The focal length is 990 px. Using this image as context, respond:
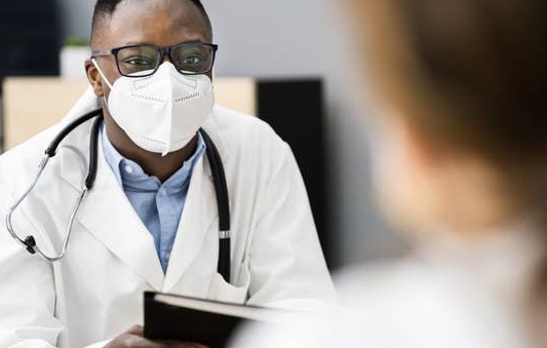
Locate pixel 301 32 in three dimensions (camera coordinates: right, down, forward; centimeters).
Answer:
(9, -45, 311)

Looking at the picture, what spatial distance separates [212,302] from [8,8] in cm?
275

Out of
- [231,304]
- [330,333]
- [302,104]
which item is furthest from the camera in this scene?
[302,104]

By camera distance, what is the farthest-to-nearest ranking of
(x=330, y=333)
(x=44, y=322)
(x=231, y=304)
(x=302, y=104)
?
(x=302, y=104)
(x=44, y=322)
(x=231, y=304)
(x=330, y=333)

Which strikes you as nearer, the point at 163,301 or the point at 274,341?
the point at 274,341

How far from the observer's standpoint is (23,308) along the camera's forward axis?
4.75ft

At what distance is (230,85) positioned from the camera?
9.42 ft

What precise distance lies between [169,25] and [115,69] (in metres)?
0.13

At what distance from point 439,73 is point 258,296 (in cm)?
114

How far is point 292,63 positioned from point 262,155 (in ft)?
4.73

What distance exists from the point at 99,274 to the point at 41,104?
1.76m

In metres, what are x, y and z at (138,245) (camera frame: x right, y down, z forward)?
(-0.21, 0.11, 1.57)

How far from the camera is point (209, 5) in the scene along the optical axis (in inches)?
130

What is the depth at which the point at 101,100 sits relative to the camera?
5.69 ft

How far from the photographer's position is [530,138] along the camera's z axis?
52 cm

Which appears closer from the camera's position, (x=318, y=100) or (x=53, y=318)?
(x=53, y=318)

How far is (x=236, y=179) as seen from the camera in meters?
1.70

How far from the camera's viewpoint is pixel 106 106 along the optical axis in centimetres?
166

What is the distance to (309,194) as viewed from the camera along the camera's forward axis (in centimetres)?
301

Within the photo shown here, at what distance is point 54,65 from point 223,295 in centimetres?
233

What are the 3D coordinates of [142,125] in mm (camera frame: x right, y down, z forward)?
(-217, -80, 1634)

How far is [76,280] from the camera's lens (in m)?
1.54

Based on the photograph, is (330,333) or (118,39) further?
(118,39)
